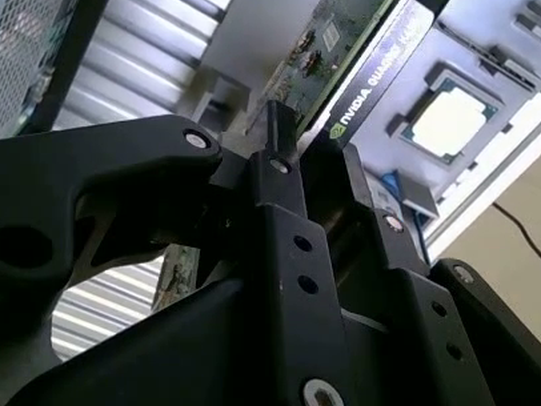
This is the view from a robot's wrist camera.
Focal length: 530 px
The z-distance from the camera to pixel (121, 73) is 0.373 m.
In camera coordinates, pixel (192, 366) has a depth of 0.069 m.
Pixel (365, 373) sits 0.081 m from the camera.
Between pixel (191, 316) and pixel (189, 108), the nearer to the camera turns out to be pixel (191, 316).
